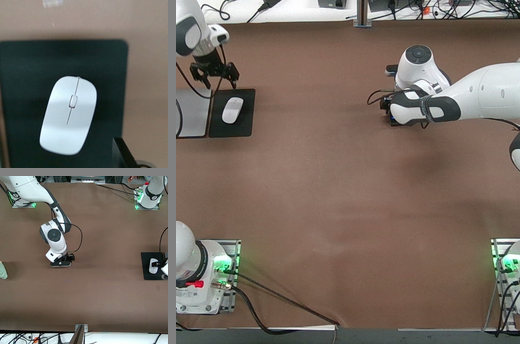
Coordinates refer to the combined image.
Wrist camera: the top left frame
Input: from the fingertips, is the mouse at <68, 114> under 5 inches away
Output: yes
